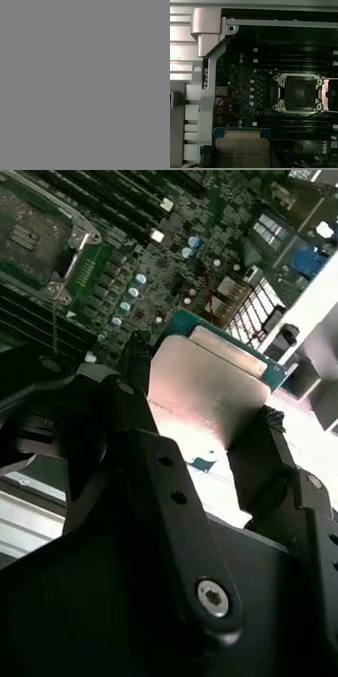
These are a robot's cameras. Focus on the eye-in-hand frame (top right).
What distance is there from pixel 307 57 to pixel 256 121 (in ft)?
0.503

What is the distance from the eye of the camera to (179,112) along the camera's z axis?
369 mm

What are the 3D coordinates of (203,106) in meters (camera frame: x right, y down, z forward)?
(-0.057, 0.026, 0.217)

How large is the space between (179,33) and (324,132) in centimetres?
34.2

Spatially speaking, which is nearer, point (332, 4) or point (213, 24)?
point (213, 24)

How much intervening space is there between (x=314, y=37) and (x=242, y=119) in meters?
0.190

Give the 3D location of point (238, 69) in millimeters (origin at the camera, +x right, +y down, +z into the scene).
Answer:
(-29, -27, 367)

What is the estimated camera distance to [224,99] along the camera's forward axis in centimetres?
34.0

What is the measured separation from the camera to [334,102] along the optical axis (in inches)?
15.27

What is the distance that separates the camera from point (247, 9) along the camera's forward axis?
219mm

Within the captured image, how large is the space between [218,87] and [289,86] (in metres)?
0.135

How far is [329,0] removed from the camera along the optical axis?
41.0 cm

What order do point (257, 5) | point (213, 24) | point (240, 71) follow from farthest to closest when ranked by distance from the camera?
1. point (257, 5)
2. point (240, 71)
3. point (213, 24)

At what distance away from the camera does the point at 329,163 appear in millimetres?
388

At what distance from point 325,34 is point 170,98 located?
289 millimetres

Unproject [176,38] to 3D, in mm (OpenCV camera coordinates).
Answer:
(-157, -92, 375)

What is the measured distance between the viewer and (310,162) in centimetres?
38.4

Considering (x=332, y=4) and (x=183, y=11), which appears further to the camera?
(x=332, y=4)

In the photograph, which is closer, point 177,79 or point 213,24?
point 213,24

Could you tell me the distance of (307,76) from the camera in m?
0.380

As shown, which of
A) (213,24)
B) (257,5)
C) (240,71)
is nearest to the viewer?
(213,24)

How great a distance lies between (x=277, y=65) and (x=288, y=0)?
143 millimetres

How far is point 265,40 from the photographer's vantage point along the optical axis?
348 millimetres
